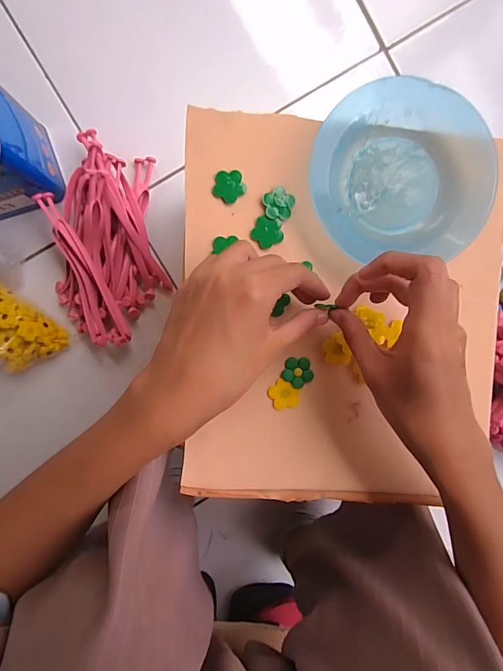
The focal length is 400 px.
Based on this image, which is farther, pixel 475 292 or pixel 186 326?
pixel 475 292

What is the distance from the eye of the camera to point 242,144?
294mm

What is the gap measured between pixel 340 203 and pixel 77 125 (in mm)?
404

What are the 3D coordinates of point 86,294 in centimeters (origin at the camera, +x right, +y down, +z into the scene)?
(-20.2, -5.0, 49.8)

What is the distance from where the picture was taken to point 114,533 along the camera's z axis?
0.22 m

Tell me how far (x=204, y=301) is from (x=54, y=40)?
0.51 m

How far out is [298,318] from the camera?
263mm

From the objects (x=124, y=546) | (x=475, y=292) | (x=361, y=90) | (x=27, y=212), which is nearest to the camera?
(x=124, y=546)

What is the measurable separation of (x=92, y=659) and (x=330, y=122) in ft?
1.06

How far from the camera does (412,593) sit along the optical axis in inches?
11.35

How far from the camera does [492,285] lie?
0.31 m

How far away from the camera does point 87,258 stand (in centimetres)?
48.5

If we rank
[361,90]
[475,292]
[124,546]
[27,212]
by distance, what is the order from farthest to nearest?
[27,212] → [475,292] → [361,90] → [124,546]

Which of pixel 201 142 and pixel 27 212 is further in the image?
pixel 27 212

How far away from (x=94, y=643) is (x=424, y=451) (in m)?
0.19

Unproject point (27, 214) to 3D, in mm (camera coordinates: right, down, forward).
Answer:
(-284, -153, 512)

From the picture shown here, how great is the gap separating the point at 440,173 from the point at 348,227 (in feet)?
0.26

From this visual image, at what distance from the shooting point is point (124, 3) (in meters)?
0.53

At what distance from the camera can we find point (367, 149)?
0.963 ft

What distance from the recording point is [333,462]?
12.37 inches

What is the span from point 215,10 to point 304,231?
0.45 meters

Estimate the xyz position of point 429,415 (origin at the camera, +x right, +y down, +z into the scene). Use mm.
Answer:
(100, 45, 227)

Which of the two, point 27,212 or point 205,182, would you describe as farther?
point 27,212
